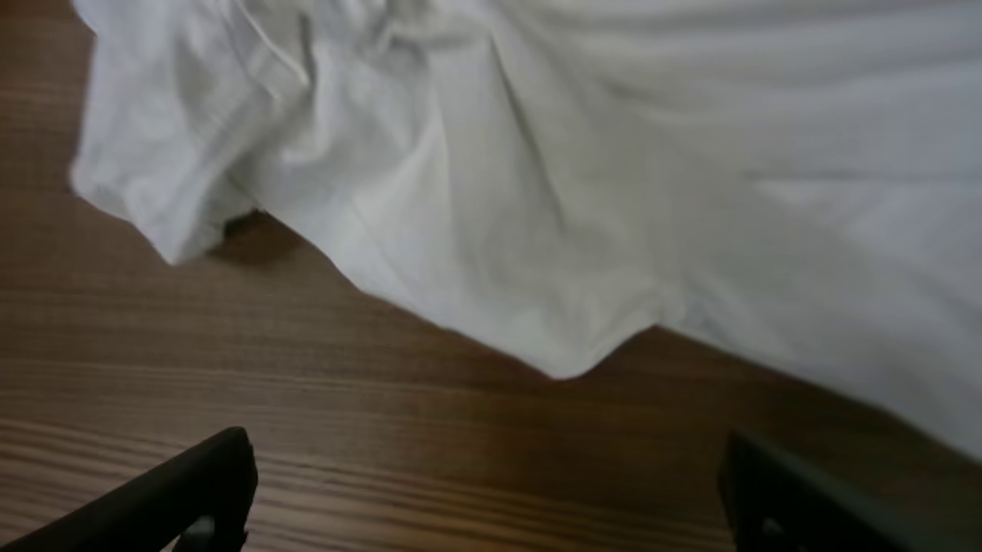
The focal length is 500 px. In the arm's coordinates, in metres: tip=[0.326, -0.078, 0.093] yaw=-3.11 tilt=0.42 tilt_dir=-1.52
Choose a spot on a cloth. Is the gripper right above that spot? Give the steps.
Cloth: at (577, 170)
Where the gripper would land: (492, 355)
Error right in the picture ≈ 0.031 m
Error up in the picture ≈ 0.071 m
Picture right, in the arm's axes = (cos(yaw), sin(yaw)) = (cos(-3.11), sin(-3.11)) = (-1.000, -0.032)
Picture up, in the arm's axes = (-sin(yaw), cos(yaw)) = (0.032, -1.000)
Move = error right × picture right + error up × picture up = 0.031 × (-1.000, -0.032) + 0.071 × (0.032, -1.000) = (-0.029, -0.072) m
Target = tip + move = (0.326, -0.078) + (-0.029, -0.072) = (0.297, -0.150) m
Distance to move = √((-0.029)² + (-0.072)²) = 0.078 m
Lined up (within 0.02 m)? 0.078 ≥ 0.02, so no
